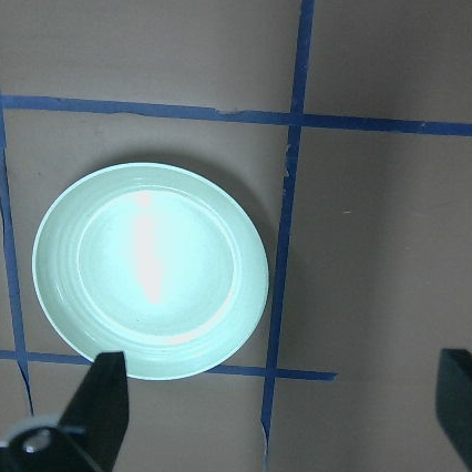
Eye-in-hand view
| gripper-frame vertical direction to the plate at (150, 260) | down |
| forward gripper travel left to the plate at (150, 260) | 282 mm |
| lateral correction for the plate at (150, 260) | left |
